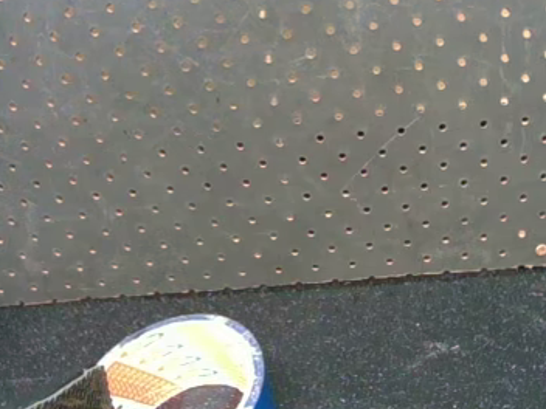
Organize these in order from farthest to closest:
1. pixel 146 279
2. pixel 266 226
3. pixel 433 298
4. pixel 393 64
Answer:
pixel 146 279 → pixel 266 226 → pixel 433 298 → pixel 393 64

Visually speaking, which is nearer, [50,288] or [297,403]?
[297,403]

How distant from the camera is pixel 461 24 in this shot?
0.283 meters

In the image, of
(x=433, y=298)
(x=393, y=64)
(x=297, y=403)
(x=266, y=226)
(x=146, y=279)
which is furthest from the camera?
(x=146, y=279)

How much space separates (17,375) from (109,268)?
0.283ft

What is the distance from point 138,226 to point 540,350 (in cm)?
26.8

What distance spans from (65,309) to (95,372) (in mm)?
316

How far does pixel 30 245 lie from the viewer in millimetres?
382

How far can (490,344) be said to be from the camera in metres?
0.280

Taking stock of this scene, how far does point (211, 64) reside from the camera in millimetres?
316

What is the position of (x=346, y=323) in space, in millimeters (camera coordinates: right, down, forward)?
(47, 76, 320)

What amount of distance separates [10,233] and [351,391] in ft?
0.864

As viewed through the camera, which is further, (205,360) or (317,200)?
(317,200)

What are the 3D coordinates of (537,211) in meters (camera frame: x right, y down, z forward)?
(0.173, 0.004, 0.313)

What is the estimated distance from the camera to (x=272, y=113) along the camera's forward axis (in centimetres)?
32.0

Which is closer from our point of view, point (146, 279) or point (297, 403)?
point (297, 403)

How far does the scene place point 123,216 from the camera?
362mm

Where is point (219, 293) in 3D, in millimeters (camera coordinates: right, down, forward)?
(-37, 64, 370)

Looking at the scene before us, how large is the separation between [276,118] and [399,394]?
178 millimetres

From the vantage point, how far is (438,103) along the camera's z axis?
0.985 ft

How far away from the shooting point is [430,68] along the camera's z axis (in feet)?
0.965

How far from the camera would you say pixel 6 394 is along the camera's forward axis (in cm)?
32.2

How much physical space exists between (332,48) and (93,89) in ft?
0.496
